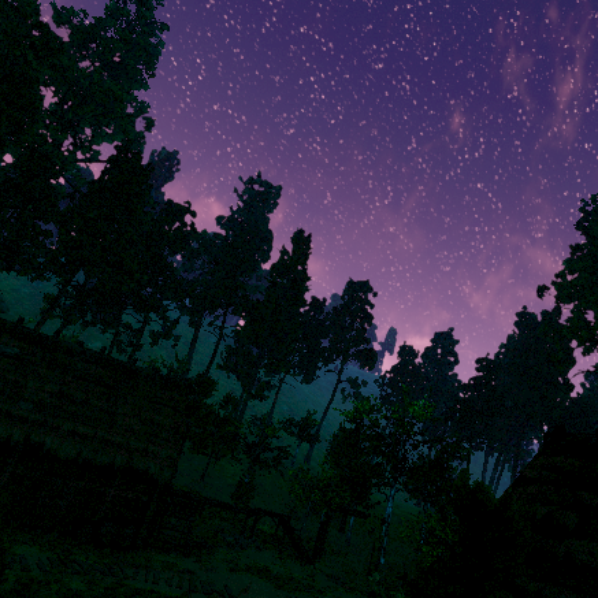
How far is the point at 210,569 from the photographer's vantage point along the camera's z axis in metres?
19.6

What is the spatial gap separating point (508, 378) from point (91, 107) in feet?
245

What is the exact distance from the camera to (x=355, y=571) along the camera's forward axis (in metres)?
28.1

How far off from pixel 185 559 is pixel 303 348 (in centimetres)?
4889

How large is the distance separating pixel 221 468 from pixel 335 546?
61.2 feet

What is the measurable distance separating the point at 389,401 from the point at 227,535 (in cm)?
4686

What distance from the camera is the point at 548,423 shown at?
2499 inches

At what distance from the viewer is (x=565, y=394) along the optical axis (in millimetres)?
63930

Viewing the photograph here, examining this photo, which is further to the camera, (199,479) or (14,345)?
(199,479)

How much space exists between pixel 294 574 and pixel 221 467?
29.3 meters

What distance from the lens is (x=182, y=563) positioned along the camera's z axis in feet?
65.6

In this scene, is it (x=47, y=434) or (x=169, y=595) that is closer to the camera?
(x=169, y=595)

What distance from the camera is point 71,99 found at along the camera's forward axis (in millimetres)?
58552

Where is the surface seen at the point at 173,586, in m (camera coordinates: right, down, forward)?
(-4.54, 10.60, 16.64)

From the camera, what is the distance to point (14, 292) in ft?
280

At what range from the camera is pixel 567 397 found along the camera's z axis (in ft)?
209

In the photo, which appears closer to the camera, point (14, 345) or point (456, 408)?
point (14, 345)

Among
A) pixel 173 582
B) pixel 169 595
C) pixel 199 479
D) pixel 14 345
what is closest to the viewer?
pixel 169 595

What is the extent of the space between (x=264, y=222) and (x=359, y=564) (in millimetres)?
55051

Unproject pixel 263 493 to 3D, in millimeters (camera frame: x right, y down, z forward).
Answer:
(-3620, 21119, 48049)

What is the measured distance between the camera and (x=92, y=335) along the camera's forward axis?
267 ft

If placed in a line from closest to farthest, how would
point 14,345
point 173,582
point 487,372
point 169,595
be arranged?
point 169,595 < point 173,582 < point 14,345 < point 487,372

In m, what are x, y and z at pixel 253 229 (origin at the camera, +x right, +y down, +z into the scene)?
(-6.86, -11.21, 71.68)
